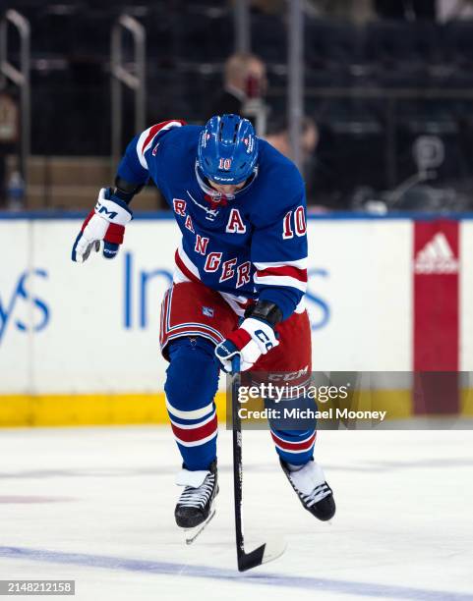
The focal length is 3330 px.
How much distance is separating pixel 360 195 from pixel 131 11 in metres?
4.64

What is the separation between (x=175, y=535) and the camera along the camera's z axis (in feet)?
35.0

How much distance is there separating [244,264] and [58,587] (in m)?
2.31

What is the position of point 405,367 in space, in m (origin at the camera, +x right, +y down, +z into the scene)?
(0.97, 0.39, 19.05)

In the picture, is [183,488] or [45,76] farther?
[45,76]

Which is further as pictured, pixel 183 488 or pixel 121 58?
pixel 121 58

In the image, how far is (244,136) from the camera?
9984mm

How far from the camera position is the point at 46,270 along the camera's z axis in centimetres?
1831

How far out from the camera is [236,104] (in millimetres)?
20156

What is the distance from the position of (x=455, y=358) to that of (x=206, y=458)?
869 centimetres

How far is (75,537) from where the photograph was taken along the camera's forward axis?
1056 cm

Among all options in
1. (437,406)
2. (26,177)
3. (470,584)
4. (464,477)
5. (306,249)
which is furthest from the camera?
(26,177)

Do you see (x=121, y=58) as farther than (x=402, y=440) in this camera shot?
Yes

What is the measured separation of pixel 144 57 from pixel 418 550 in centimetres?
1812

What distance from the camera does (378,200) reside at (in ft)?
82.4

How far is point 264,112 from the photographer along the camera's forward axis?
75.4 ft

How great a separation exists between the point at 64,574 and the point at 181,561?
65 centimetres

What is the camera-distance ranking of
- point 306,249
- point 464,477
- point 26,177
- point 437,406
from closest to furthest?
point 306,249 → point 464,477 → point 437,406 → point 26,177

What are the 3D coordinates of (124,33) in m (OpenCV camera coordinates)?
(-0.92, -2.20, 27.44)

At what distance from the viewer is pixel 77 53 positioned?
28.4m

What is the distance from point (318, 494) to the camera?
11.0 meters

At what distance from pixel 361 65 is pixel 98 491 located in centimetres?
1823

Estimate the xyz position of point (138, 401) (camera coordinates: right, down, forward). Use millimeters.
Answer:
(-548, 562, 18562)
